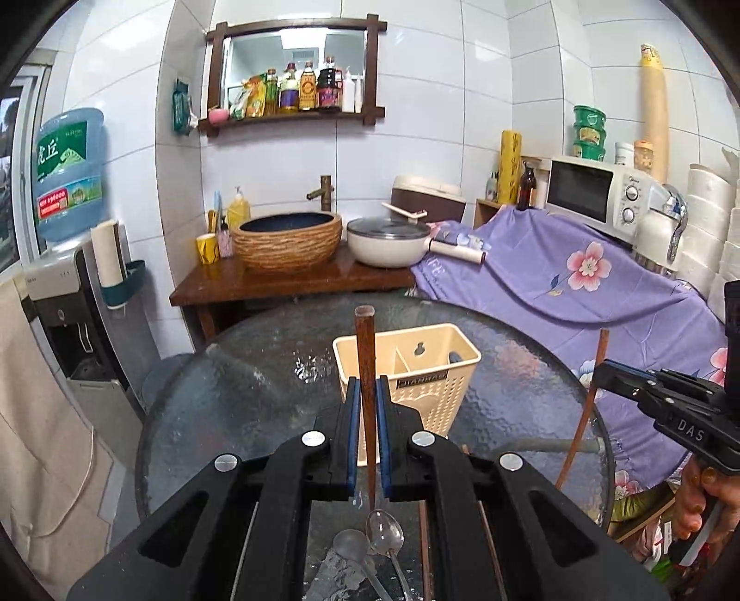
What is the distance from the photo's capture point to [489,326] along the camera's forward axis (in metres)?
0.624

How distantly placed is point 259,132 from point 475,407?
1.221m

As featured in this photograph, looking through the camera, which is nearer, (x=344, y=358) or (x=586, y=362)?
(x=344, y=358)

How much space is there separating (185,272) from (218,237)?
204 millimetres

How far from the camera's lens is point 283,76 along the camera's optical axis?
803 millimetres

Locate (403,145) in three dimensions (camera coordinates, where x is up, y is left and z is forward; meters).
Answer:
(0.736, -0.150, 1.102)

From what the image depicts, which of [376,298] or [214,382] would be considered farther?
[376,298]

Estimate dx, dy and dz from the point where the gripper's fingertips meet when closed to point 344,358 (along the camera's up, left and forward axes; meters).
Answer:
(-0.016, 0.026, 0.168)

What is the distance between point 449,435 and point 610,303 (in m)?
0.632

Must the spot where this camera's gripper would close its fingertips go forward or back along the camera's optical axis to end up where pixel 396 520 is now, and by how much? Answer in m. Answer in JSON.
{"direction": "forward", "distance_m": 0.125}

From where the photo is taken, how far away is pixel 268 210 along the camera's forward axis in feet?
3.683

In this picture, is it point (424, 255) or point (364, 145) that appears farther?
point (364, 145)

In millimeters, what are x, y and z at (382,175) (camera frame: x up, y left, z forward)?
(599, -57, 1152)

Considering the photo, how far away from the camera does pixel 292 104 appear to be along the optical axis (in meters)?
0.853

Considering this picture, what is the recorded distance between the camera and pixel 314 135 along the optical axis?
3.312 feet

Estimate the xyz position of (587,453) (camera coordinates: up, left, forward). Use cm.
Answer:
(-22.1, -33.8, 30.0)

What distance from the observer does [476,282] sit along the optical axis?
856 mm

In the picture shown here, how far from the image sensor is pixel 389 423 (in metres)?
0.084

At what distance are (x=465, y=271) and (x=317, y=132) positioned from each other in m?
0.824

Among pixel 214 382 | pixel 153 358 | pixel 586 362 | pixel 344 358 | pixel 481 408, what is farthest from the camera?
pixel 153 358

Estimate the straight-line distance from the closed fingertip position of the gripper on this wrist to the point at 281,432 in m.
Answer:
0.301

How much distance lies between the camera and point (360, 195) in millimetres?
1179

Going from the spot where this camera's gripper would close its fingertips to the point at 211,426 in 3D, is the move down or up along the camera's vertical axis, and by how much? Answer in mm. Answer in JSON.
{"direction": "down", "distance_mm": 141}

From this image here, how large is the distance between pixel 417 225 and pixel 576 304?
58.3 cm

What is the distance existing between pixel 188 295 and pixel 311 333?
18.88 inches

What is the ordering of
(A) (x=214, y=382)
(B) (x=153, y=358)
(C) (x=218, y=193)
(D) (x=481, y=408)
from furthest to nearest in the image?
(C) (x=218, y=193) > (B) (x=153, y=358) > (A) (x=214, y=382) > (D) (x=481, y=408)

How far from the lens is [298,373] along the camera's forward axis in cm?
48.1
